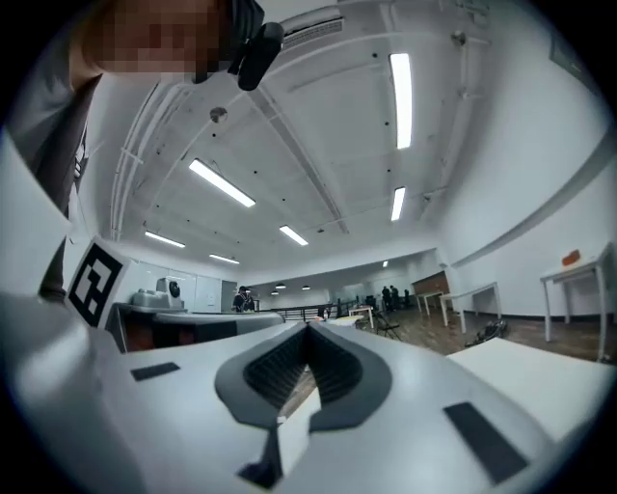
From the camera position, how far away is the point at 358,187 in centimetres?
304.5

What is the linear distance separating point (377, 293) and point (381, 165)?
16.419 feet

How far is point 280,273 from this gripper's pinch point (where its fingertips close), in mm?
5629

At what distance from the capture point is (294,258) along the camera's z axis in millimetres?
5436

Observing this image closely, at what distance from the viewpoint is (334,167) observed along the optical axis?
2518 mm

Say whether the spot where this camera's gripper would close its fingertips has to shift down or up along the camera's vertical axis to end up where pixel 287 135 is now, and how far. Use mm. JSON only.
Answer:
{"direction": "up", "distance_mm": 1775}

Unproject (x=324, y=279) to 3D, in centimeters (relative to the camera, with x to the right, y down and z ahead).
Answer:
(56.4, 114.9, 565.2)

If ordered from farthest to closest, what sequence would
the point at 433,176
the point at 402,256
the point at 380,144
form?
the point at 402,256 → the point at 433,176 → the point at 380,144

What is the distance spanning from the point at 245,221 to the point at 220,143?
229.5 centimetres

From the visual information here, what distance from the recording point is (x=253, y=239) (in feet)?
16.04

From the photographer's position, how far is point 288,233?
11.364 ft

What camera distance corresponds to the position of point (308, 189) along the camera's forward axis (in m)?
3.06

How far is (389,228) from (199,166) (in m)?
4.93

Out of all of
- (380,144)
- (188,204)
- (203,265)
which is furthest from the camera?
(203,265)

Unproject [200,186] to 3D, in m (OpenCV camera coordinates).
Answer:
(-2.309, -1.334, 2.485)

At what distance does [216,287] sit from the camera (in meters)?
4.79

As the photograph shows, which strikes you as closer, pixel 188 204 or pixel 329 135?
pixel 329 135

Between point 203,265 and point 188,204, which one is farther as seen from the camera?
point 203,265

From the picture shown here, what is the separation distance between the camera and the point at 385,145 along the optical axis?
2027mm

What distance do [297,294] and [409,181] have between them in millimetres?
5217

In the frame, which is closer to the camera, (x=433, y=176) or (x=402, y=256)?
(x=433, y=176)

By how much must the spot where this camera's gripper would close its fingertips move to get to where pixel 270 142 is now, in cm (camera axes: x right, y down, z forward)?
(-62.3, -176.7, 185.3)

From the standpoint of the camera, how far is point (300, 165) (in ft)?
7.80

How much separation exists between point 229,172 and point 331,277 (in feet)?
15.69

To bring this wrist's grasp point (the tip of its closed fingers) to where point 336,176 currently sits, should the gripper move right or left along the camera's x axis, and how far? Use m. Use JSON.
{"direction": "right", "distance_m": 0.546}

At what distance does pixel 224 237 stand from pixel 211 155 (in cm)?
310.8

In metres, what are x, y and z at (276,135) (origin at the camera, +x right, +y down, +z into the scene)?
(-0.520, -1.761, 1.866)
